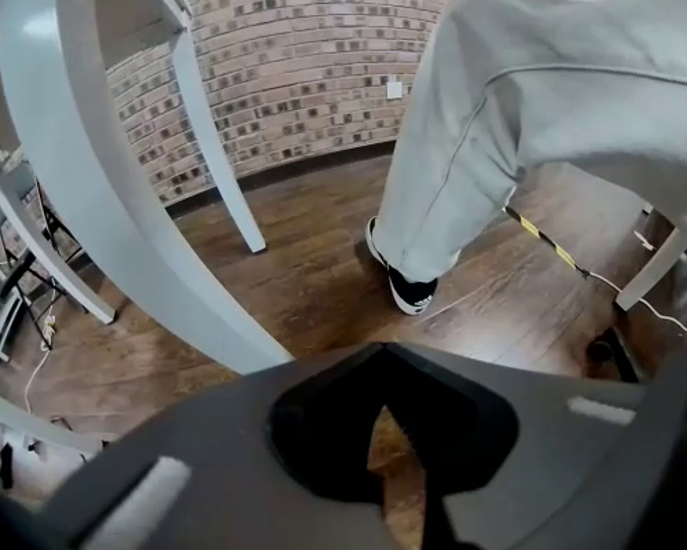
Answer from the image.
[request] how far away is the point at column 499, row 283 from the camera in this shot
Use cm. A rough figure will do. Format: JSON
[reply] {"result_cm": 49}
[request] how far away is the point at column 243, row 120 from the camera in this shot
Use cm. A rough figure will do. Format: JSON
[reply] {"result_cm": 81}
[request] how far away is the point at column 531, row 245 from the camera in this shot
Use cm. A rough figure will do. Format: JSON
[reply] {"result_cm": 54}
